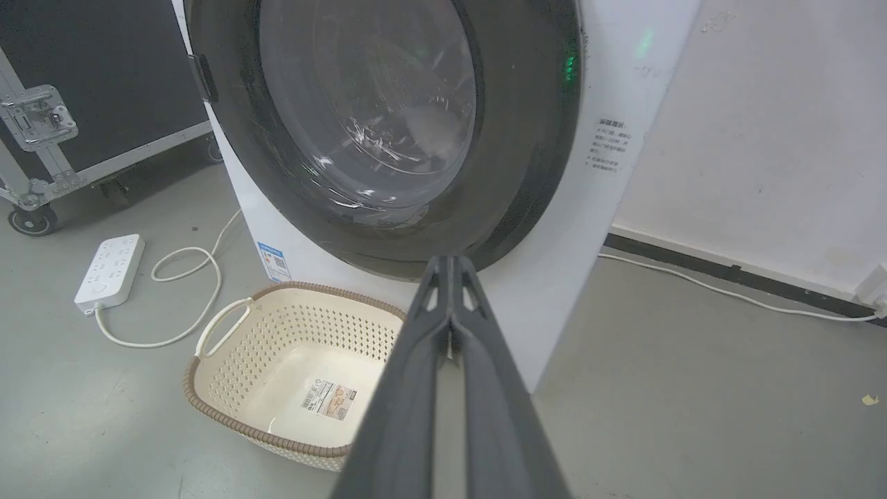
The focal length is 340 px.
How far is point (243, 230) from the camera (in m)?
0.947
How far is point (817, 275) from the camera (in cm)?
74.3
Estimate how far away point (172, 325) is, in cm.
69.3
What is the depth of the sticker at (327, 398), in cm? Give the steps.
Actual size ≈ 8.0 cm
Edges: (308, 392), (350, 406)
Size in pixels = √((350 - 308)² + (406 - 392)²) = 44 px
Distance = focal length × actual size / size in pixels = 340 × 8.0 / 44 = 61.8 cm
